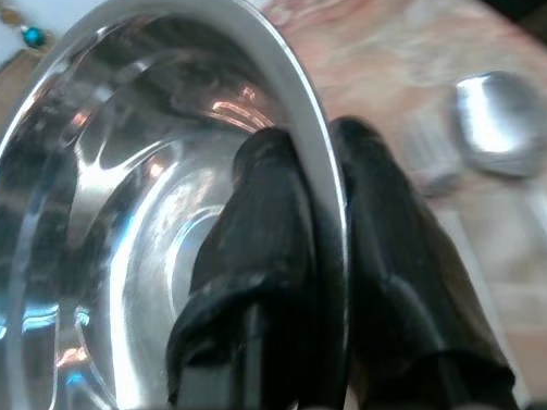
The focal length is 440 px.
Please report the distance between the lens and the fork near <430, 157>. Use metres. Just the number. 0.230
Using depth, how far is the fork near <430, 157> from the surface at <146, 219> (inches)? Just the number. 5.9
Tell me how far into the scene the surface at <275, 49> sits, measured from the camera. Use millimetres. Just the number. 78
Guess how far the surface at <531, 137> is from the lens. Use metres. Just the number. 0.188
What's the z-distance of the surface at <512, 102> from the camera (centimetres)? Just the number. 19.7
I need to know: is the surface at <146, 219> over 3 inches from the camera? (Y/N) Y
